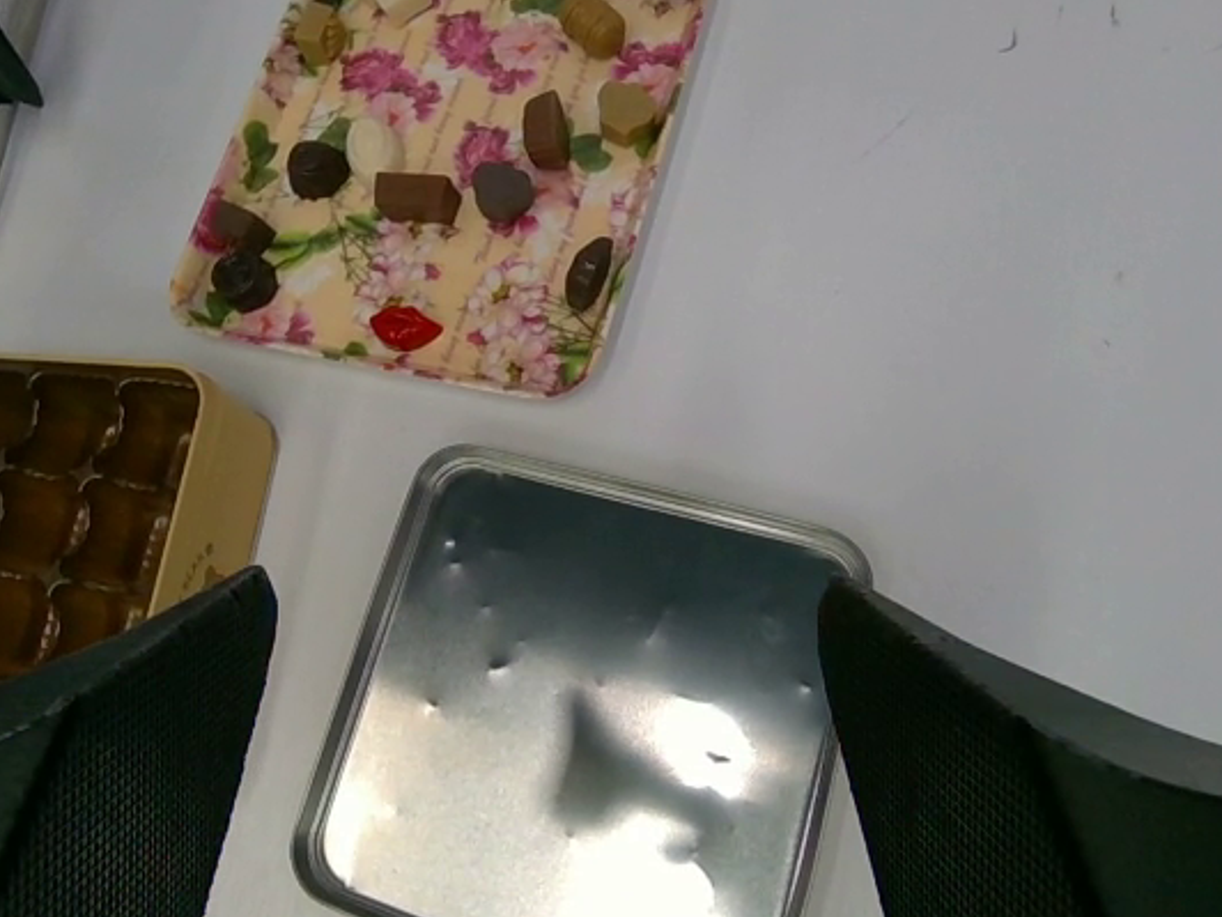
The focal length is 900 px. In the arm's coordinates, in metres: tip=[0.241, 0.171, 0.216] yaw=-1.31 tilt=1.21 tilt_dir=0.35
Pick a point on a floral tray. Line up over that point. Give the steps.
Floral tray: pixel (451, 79)
Spot straight below the gripper: (677, 710)
Error right in the picture ≈ -0.098 m
Error up in the picture ≈ 0.298 m
Picture right, in the arm's axes = (cos(yaw), sin(yaw)) = (cos(-1.31), sin(-1.31)) = (0.258, -0.966)
Picture up, in the arm's axes = (-sin(yaw), cos(yaw)) = (0.966, 0.258)
Move = error right · picture right + error up · picture up = -0.098 · (0.258, -0.966) + 0.298 · (0.966, 0.258) = (0.263, 0.172) m
New position = tip + move = (0.241, 0.171) + (0.263, 0.172) = (0.504, 0.343) m
Distance to move = √(0.263² + 0.172²) = 0.314 m
Already lined up (within 0.02 m)? 0.314 ≥ 0.02, so no
